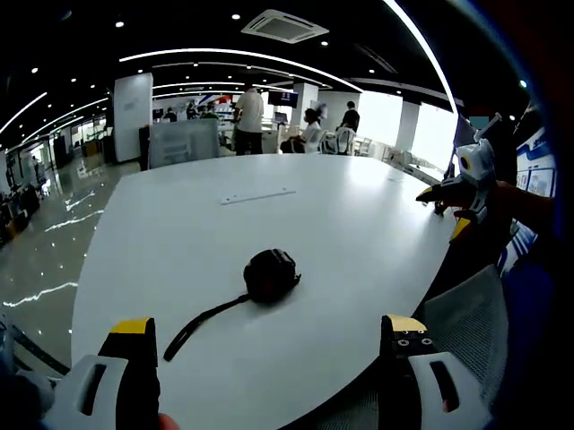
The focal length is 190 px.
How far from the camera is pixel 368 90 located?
442.3 centimetres

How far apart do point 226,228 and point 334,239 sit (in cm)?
28.2

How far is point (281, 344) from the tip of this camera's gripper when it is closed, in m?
0.182

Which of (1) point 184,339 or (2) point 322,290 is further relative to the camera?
(2) point 322,290

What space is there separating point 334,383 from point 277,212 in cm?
47.1

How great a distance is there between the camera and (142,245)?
1.256 feet

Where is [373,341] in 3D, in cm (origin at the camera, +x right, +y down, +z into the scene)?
(16.6, 19.7, 25.3)

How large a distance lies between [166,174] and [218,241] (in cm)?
60.7

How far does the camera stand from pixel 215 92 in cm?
541.1

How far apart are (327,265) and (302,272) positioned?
6.4 cm

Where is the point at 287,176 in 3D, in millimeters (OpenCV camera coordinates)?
(51, -239, 871)

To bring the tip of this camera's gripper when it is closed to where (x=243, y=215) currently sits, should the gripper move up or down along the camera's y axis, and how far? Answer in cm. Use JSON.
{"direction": "up", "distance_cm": 9.2}

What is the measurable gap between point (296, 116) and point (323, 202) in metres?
6.197

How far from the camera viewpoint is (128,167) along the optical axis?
3.494 metres

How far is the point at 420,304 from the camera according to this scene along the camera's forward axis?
1.035 ft

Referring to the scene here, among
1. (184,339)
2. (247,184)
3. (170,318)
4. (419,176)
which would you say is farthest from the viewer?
(419,176)

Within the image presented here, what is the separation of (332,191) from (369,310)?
563mm

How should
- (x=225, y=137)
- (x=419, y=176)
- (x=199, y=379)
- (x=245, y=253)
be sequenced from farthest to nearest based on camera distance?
(x=225, y=137) → (x=419, y=176) → (x=245, y=253) → (x=199, y=379)

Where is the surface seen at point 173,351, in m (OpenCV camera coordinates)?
(-0.154, 0.187, 0.210)

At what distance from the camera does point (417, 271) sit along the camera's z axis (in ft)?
1.324

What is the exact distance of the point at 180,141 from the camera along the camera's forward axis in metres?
0.991

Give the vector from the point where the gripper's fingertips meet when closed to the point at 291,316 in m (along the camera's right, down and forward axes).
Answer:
(0.022, 0.093, 0.181)

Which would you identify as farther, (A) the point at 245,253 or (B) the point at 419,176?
(B) the point at 419,176

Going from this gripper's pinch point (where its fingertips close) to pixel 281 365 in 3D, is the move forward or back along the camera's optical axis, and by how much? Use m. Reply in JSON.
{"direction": "forward", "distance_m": 0.106}

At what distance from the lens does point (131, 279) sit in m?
0.300

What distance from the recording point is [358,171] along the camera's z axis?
3.790 ft

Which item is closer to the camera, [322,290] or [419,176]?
[322,290]
